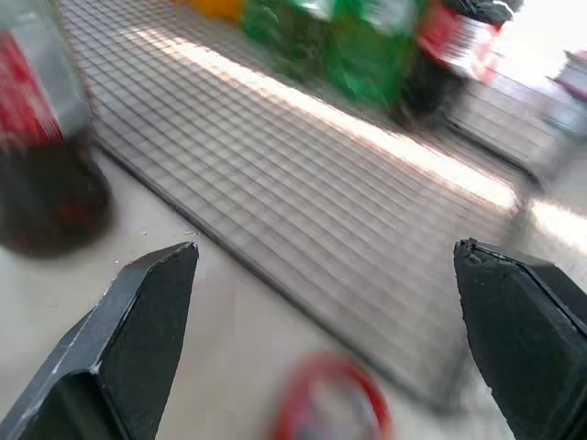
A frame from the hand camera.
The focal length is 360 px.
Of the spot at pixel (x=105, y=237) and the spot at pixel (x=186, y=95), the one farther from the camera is the spot at pixel (x=186, y=95).
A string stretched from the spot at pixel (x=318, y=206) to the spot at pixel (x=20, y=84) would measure 0.172 metres.
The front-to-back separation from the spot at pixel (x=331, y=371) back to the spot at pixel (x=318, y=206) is 0.078 metres.
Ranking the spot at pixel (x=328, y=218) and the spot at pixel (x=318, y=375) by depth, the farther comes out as the spot at pixel (x=328, y=218).
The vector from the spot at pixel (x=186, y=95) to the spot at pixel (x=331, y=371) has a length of 0.248 metres.
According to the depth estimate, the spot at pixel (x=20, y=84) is 0.128 metres from the camera.
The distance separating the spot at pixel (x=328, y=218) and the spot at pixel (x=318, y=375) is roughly 0.105 metres.
